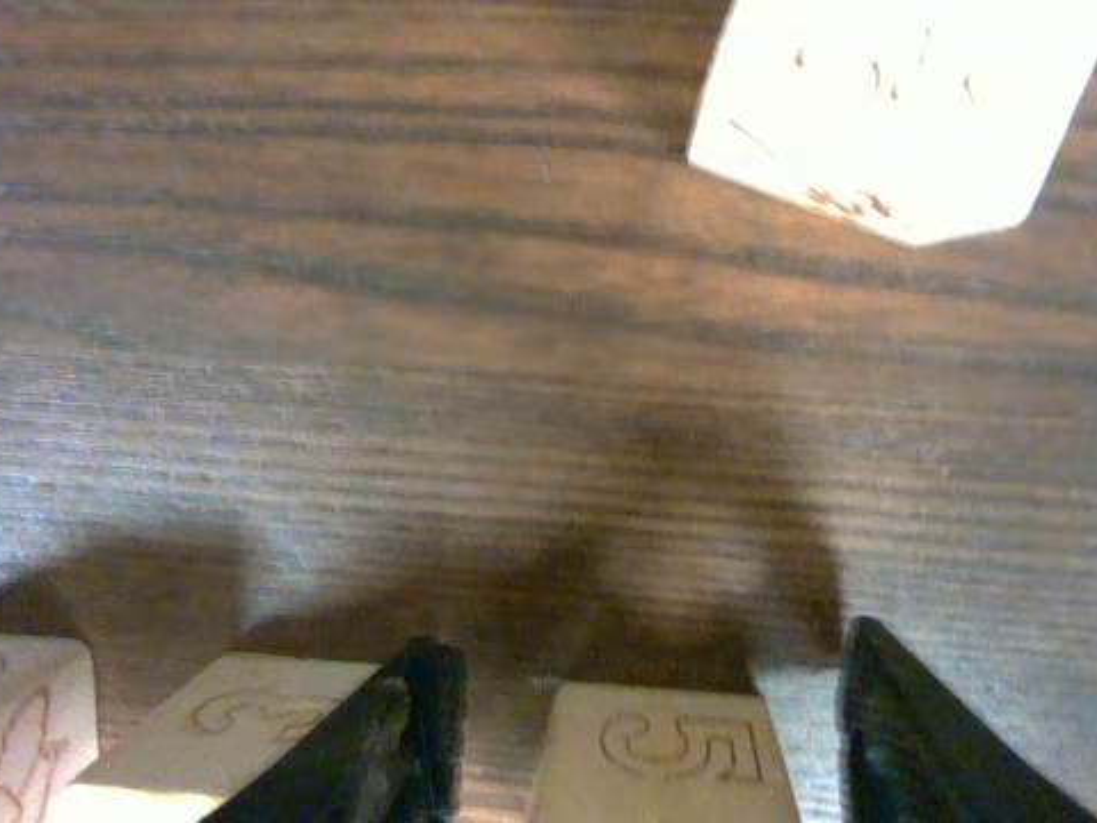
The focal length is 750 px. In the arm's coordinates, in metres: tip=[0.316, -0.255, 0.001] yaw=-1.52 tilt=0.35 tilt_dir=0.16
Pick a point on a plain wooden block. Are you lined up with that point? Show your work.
Plain wooden block: pixel (661, 755)
Where the gripper would land: (620, 645)
Offset right in the image ≈ 0.006 m
Offset up in the image ≈ -0.005 m
Image right, in the arm's axes = (cos(yaw), sin(yaw)) = (cos(-1.52), sin(-1.52)) = (0.051, -0.999)
Image up, in the arm's axes = (-sin(yaw), cos(yaw)) = (0.999, 0.051)
Move = offset right · image right + offset up · image up = 0.006 · (0.051, -0.999) + (-0.005) · (0.999, 0.051) = (-0.005, -0.006) m
Goal = tip + move = (0.316, -0.255) + (-0.005, -0.006) = (0.311, -0.261) m
Length of the move = √((-0.005)² + (-0.006)²) = 0.008 m
Lined up (within 0.02 m)? 0.008 < 0.02, so yes
